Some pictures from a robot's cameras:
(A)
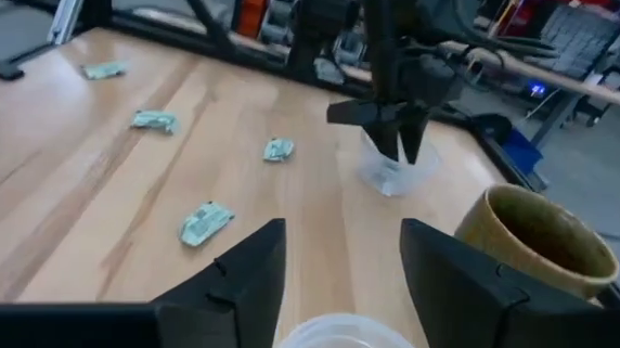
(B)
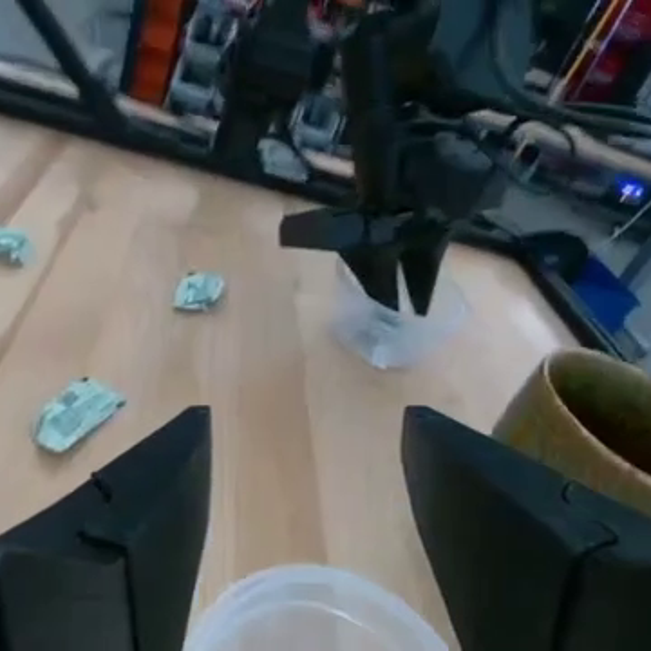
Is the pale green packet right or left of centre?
Left.
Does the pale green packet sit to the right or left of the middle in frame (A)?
Left.
